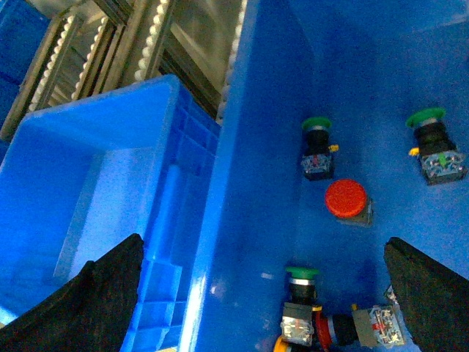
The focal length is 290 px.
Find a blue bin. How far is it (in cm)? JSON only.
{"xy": [101, 169], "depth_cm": 63.2}
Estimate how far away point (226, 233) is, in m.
0.24
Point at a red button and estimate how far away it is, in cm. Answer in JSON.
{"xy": [346, 196], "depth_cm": 27.9}
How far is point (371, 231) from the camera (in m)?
0.32
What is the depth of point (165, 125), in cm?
31.8
